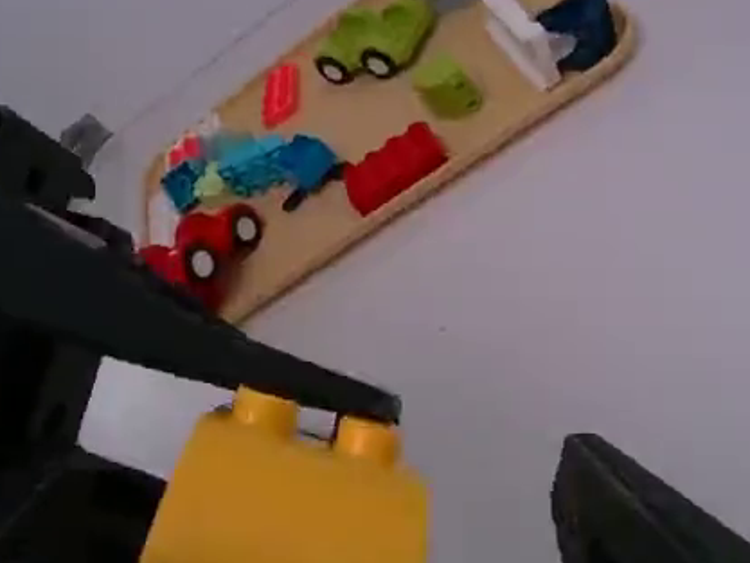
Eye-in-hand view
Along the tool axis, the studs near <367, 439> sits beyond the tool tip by 0.5 centimeters.
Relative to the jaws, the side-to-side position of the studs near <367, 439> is 0.6 centimeters right.
